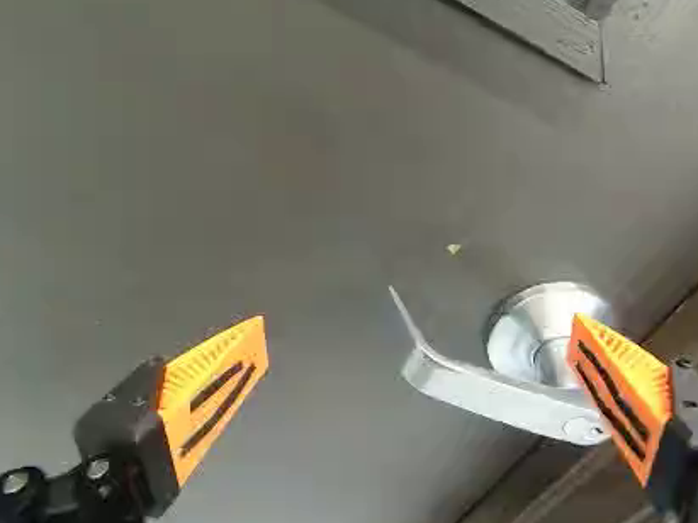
The matt door seen at (191,150): more than 290 mm from the lens or not?
A: Yes
B: No
B
Give me the depth of the spot at pixel (191,267).
A: 115 mm
B: 53 mm
C: 252 mm
C
Which has more distance from the camera: the spot at pixel (211,503) or the silver lever handle seen at (496,394)?
A: the silver lever handle seen at (496,394)
B: the spot at pixel (211,503)
B
